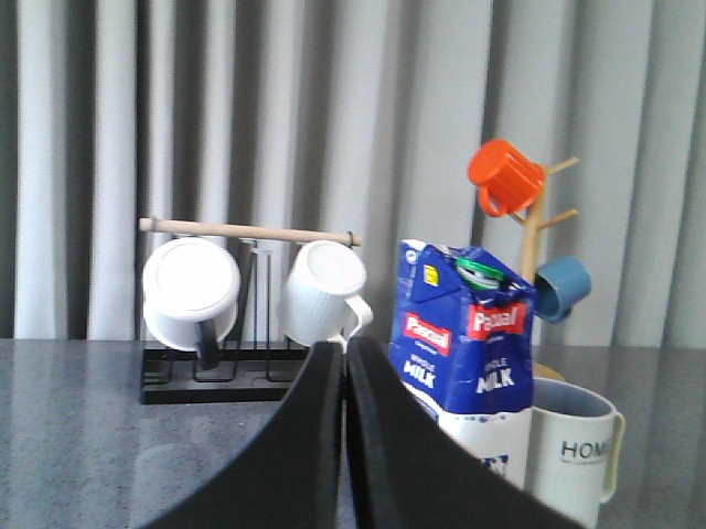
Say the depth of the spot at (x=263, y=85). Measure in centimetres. about 71.6 cm
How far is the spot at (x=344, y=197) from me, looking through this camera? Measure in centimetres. about 76.0 cm
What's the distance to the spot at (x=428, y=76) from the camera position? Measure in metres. about 0.784 m
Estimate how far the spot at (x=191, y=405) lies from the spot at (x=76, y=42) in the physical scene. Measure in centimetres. about 45.0 cm
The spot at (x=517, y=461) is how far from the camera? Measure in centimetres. about 33.2 cm
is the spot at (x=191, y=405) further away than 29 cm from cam yes
